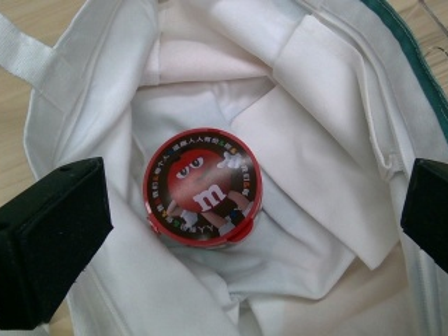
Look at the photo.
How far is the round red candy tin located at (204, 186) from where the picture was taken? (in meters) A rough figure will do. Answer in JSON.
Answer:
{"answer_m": 0.16}
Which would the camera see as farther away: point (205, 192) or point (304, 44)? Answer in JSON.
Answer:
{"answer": "point (304, 44)"}
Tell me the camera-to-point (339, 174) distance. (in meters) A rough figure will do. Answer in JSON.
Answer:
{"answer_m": 0.23}
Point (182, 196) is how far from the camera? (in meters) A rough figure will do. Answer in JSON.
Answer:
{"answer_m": 0.16}
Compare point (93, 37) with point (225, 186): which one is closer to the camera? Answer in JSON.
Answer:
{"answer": "point (225, 186)"}
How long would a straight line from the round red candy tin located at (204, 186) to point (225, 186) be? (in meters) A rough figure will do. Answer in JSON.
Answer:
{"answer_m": 0.01}
